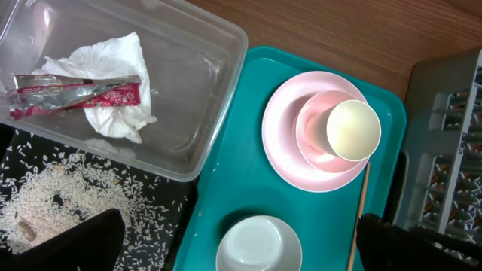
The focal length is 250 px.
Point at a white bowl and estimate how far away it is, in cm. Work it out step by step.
Location: (260, 245)
Edge pixels: (221, 243), (300, 243)
Apparent span = 300 - 221 = 79 px
Actual span ~ 11.6 cm
Depth = focal length * actual span / apparent span = 250 * 11.6 / 79 = 36.7 cm
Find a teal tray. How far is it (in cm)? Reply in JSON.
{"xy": [243, 189], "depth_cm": 37.5}
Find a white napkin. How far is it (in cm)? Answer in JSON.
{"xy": [111, 59], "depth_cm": 31.8}
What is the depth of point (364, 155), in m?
0.306
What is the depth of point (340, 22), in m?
0.411
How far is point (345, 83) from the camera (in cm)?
38.4
